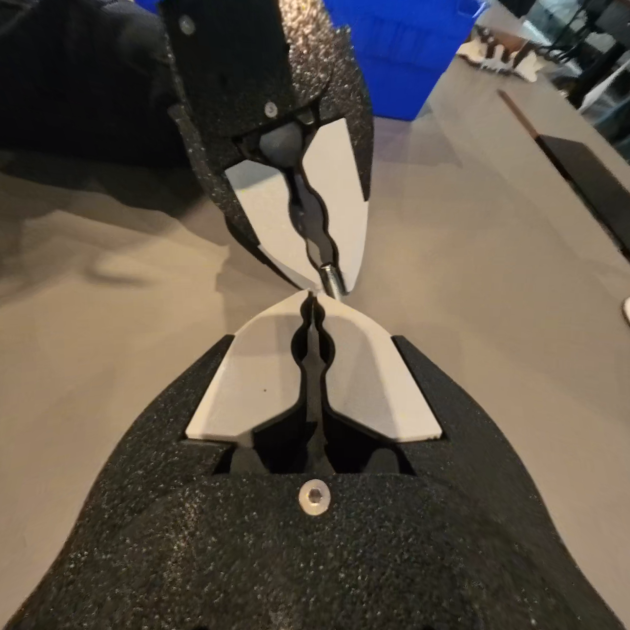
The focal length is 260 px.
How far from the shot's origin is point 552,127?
0.416m

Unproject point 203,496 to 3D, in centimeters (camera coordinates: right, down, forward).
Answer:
(-2.0, 3.3, 4.8)

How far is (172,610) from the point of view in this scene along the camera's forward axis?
3.7cm

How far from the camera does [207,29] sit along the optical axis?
0.108 m

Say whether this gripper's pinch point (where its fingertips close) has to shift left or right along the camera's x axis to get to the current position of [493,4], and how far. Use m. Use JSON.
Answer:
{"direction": "right", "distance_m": 0.401}

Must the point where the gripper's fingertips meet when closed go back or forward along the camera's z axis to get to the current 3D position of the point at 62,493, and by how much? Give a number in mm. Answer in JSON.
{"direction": "back", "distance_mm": 33}

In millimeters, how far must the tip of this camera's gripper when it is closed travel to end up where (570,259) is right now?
290

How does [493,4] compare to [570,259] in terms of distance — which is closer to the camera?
[570,259]

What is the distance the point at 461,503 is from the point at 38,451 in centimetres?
16.3

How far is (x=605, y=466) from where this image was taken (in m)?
0.171

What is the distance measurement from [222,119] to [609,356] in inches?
12.73

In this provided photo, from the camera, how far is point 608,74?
1785 mm

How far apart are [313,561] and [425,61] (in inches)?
15.08

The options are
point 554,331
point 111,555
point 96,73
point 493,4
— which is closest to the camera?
point 111,555

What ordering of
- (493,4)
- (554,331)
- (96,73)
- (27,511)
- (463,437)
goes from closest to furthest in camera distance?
(463,437), (27,511), (96,73), (554,331), (493,4)

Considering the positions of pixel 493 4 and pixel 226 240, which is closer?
pixel 226 240

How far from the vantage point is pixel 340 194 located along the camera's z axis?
0.143 m

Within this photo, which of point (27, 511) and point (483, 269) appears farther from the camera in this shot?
point (483, 269)

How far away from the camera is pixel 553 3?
353.6cm

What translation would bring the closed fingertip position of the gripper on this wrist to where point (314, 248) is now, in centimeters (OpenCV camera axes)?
(-0.1, -4.1, 5.8)

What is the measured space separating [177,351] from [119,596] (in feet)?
0.394

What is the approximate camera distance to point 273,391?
2.90 inches

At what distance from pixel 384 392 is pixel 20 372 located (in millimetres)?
168

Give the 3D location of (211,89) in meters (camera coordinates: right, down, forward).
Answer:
(-0.046, -0.100, 0.117)

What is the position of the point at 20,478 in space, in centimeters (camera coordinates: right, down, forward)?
(-12.2, 6.8, 11.0)

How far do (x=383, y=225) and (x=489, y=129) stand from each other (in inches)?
11.25

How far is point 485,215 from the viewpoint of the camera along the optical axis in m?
0.269
